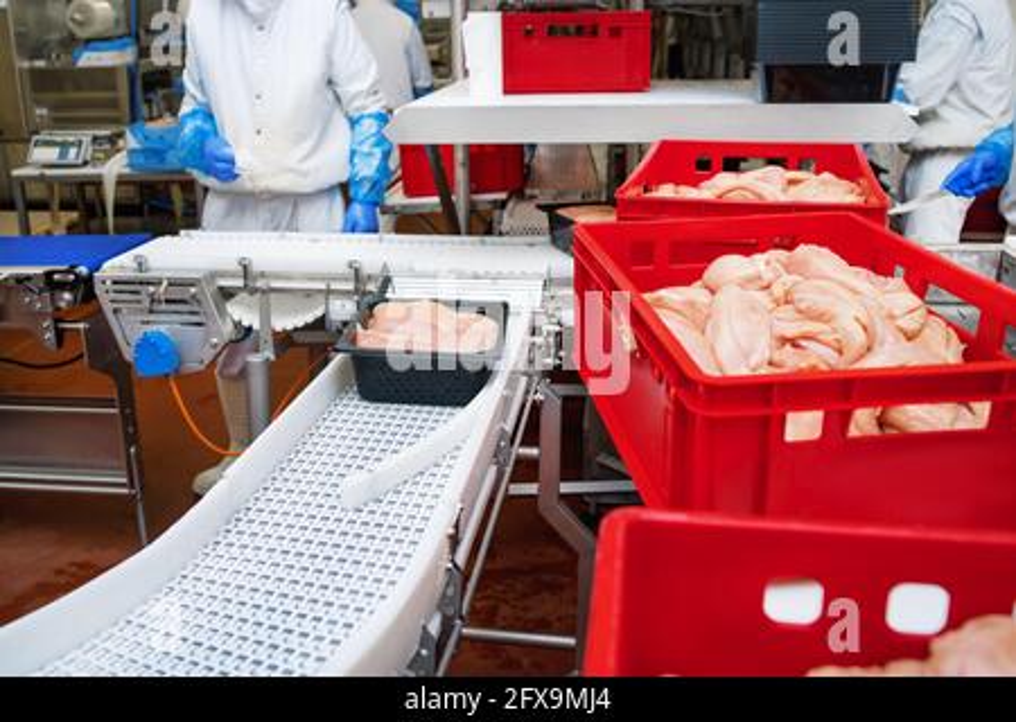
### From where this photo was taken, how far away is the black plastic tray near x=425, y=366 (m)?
2.06 metres.

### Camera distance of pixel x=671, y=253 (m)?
2.09 metres.

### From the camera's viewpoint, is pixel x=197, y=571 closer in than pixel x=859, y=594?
No.

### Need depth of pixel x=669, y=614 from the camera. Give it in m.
1.49 metres.

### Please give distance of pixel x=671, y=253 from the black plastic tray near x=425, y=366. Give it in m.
0.39 metres.

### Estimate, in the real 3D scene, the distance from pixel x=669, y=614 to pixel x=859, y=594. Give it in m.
0.19 metres.

